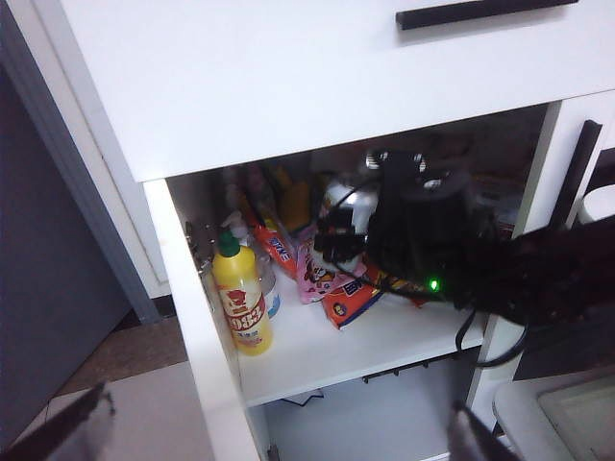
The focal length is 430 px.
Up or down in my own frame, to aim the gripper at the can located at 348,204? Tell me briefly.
Move the gripper down.
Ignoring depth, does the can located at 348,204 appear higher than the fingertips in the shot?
Yes.
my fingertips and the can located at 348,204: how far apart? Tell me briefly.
38.1 centimeters, roughly.
